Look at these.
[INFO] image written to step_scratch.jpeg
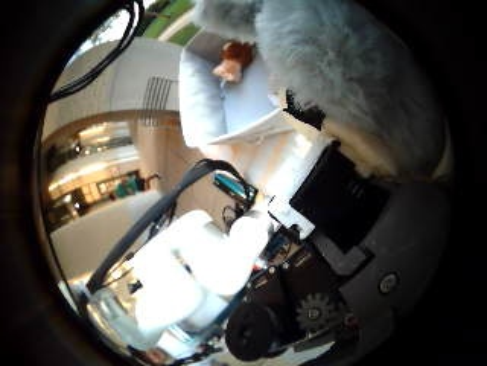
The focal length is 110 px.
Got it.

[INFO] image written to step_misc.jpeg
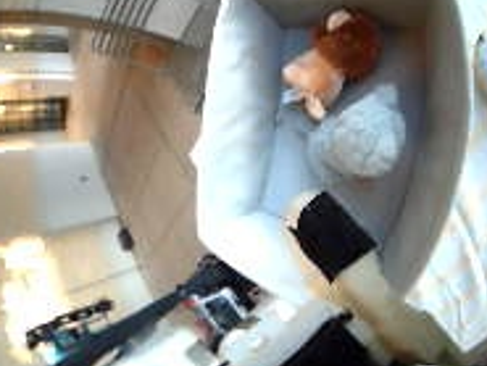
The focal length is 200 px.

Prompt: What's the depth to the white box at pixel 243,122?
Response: It's about 26 cm away.

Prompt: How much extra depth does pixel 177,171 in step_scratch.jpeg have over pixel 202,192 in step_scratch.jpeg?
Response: Pixel 177,171 in step_scratch.jpeg is 36 cm farther back.

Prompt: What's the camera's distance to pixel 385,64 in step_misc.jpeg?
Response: Its depth is about 22 cm.

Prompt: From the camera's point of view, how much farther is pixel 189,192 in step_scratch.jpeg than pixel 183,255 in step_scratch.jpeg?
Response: Approximately 198 cm.

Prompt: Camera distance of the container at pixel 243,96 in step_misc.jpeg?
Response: Somewhere near 24 cm.

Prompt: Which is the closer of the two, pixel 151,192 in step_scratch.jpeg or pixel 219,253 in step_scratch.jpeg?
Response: The closer one is pixel 219,253 in step_scratch.jpeg.

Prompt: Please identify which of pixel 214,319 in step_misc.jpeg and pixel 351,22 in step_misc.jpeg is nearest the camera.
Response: Pixel 351,22 in step_misc.jpeg, by the look of it.

